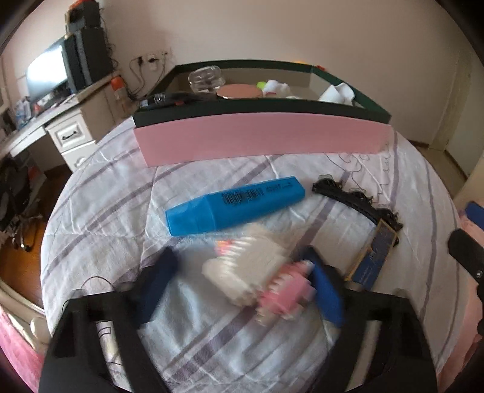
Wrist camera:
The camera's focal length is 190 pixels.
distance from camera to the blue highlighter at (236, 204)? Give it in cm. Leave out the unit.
12.0
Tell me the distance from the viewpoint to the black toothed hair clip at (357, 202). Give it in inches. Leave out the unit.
5.0
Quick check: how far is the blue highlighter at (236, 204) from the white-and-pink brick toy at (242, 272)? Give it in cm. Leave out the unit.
4.8
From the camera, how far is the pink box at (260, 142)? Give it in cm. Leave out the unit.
16.4
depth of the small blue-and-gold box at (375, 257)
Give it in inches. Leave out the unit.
3.6
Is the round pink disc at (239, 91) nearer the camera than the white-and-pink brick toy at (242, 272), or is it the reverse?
white-and-pink brick toy
